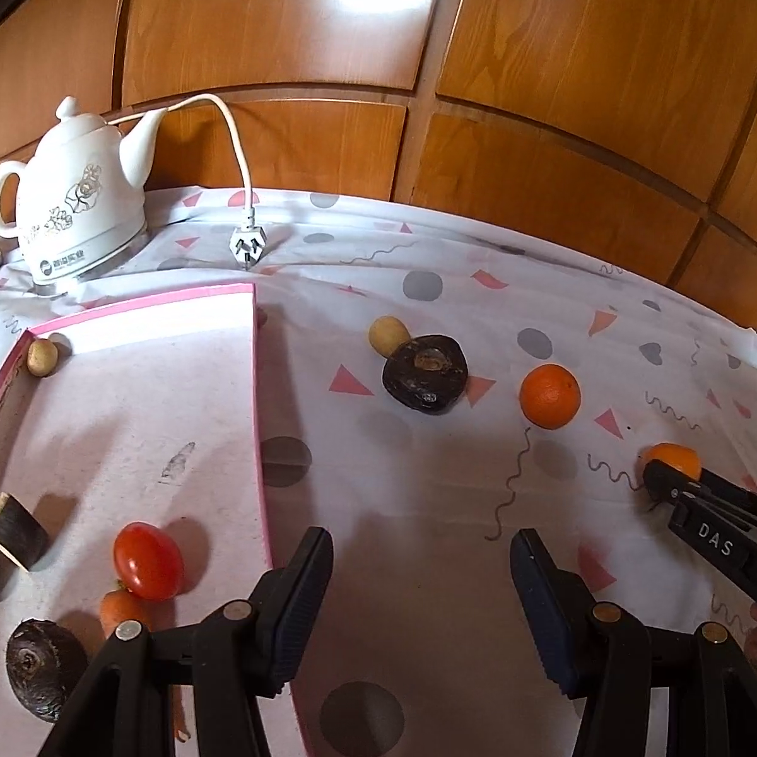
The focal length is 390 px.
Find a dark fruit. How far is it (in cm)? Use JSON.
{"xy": [424, 375], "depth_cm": 21.0}
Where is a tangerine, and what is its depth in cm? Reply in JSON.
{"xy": [551, 392], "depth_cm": 21.7}
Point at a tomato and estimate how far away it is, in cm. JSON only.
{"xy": [147, 557], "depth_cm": 10.7}
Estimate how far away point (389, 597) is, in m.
0.147
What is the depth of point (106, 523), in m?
0.131
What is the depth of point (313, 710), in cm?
11.0
